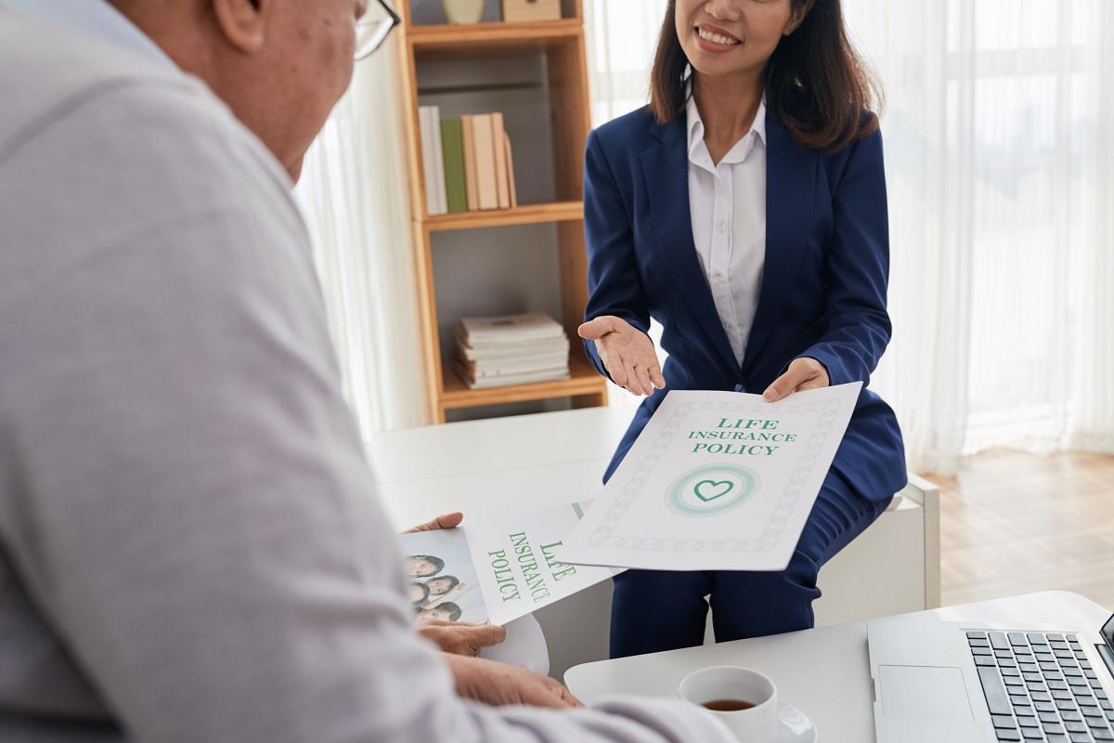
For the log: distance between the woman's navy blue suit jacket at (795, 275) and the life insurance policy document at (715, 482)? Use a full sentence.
From the woman's navy blue suit jacket at (795, 275) to the life insurance policy document at (715, 482) it is 0.50 meters.

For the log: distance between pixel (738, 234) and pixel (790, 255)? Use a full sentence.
From pixel (738, 234) to pixel (790, 255) it is 0.08 meters.

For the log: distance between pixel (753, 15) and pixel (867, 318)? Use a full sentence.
From pixel (753, 15) to pixel (867, 318) it is 0.42 meters.

